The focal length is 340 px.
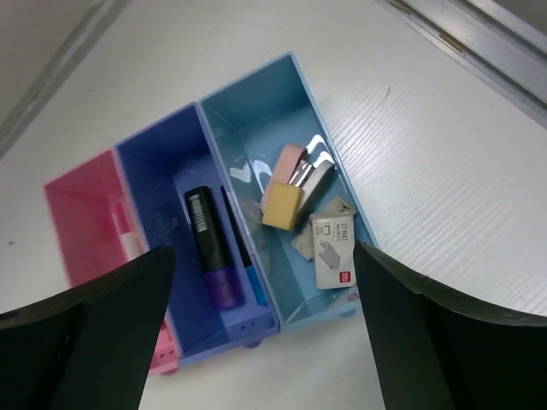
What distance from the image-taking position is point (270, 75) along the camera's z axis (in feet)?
0.76

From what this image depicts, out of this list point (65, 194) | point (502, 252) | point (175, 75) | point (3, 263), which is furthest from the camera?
point (3, 263)

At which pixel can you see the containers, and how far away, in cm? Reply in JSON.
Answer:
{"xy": [273, 119], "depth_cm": 28.7}

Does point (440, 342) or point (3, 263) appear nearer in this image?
point (440, 342)

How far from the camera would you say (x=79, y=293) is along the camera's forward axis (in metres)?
0.09

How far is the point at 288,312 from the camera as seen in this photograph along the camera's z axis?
0.728 ft

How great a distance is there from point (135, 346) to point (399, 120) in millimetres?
243

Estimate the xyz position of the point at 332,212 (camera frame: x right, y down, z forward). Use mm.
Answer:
(43, 4, 259)

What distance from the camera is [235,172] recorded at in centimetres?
24.3

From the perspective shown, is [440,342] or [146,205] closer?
[440,342]

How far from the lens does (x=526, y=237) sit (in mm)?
239

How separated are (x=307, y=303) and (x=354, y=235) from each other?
64 millimetres

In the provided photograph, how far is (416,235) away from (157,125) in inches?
8.26

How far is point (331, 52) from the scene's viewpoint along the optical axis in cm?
28.7

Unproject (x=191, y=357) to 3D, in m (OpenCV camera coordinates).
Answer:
(-0.055, 0.097, 0.218)

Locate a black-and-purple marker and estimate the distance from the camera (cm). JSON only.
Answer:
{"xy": [207, 248], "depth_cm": 28.1}

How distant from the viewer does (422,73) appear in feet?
0.87

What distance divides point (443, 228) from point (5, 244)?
0.44 meters

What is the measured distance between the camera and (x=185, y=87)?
0.32 m
